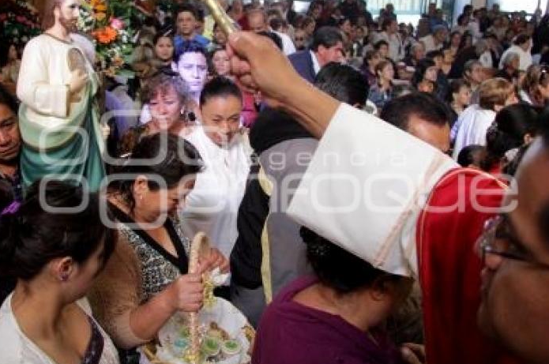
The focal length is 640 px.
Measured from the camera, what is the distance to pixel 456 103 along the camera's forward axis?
559 cm

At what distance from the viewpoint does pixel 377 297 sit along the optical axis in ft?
4.38

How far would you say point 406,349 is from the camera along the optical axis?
1.41 metres

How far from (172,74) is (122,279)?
307 cm

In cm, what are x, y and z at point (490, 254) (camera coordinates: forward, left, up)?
(83, -28, -9)

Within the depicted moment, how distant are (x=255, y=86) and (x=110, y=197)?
95cm

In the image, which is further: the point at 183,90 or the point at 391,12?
the point at 391,12

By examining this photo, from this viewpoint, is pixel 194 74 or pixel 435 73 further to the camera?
pixel 435 73

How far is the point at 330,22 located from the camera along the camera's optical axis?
10164 millimetres

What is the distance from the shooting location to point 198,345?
1841mm

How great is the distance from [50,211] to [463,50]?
7310mm

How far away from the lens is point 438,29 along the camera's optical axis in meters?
9.91

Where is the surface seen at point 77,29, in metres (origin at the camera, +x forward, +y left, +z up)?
(4.31, 1.35, 1.04)

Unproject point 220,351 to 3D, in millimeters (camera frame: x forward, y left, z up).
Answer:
(1874, 158, -498)

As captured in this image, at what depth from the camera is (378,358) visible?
4.20ft

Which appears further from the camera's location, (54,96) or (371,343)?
(54,96)

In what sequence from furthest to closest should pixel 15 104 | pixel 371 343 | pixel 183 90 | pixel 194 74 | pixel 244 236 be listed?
pixel 194 74, pixel 183 90, pixel 15 104, pixel 244 236, pixel 371 343

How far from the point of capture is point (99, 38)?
14.8ft

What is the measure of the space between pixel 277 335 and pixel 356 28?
9133 mm

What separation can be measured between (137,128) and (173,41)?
2042mm

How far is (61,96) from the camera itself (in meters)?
3.30

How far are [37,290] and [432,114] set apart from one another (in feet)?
4.68

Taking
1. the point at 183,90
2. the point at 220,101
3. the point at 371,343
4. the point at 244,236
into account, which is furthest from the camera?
the point at 183,90
